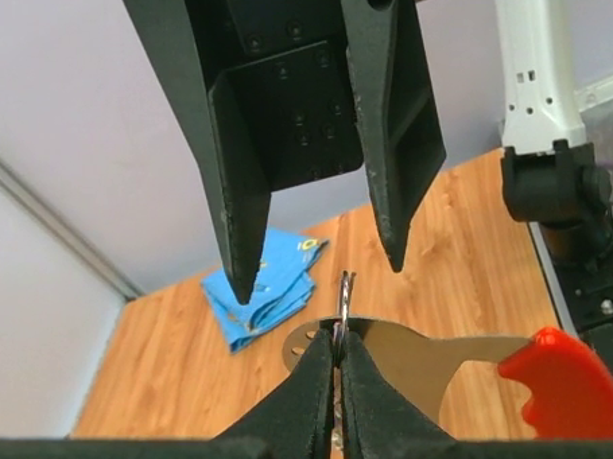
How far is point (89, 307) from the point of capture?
1036mm

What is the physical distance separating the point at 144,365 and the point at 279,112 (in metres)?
0.76

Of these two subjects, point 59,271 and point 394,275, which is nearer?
point 394,275

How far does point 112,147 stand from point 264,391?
46.4 centimetres

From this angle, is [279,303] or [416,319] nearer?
[416,319]

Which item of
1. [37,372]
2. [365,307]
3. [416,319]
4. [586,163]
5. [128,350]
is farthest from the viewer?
[128,350]

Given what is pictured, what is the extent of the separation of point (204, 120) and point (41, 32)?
76.2 cm

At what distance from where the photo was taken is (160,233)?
102.8 cm

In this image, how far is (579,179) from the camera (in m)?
0.50

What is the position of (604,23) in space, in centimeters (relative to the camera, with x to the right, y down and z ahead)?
(38.8, -26.8, 74.9)

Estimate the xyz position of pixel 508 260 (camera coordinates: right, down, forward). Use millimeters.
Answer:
(230, 35, 648)

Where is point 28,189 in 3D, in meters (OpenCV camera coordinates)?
(-0.457, -0.065, 0.989)

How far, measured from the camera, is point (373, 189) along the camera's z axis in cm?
16.0

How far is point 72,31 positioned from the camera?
821mm

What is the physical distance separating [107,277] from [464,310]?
0.70m

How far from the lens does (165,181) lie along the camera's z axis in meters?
0.96

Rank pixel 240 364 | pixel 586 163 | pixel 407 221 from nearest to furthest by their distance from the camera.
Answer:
pixel 407 221 < pixel 586 163 < pixel 240 364

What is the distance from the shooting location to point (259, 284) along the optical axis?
853mm

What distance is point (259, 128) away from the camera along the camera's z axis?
8.74 inches

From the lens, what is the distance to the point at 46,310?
0.95 m

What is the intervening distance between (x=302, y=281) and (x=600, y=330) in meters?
0.41

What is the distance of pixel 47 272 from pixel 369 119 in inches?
36.85

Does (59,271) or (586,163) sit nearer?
(586,163)
